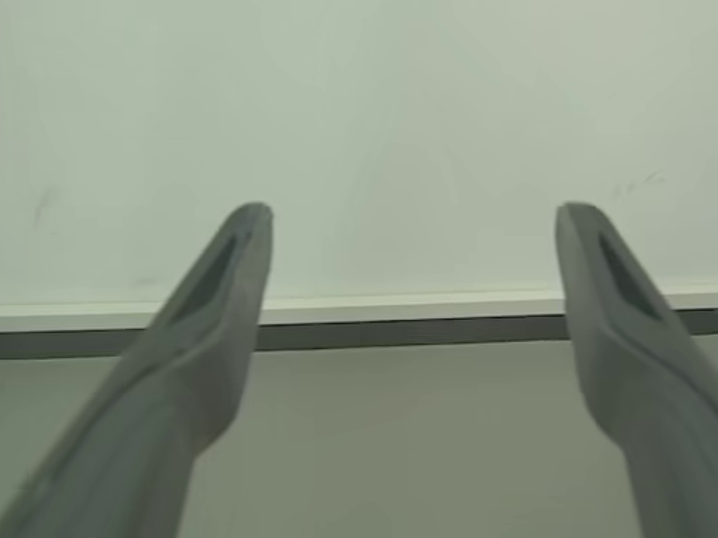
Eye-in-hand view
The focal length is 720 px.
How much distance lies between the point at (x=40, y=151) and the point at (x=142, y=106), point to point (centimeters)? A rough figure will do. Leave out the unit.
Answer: 10
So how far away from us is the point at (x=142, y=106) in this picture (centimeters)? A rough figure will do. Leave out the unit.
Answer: 60
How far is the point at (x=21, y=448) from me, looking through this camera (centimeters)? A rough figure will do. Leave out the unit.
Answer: 68
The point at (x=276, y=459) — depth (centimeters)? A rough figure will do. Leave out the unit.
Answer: 68
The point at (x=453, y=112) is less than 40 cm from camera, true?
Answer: nope
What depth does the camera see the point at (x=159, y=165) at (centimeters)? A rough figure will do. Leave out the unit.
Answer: 64
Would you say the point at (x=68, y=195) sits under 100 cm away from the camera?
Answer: yep
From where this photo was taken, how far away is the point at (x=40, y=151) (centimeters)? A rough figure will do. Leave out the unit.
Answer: 62
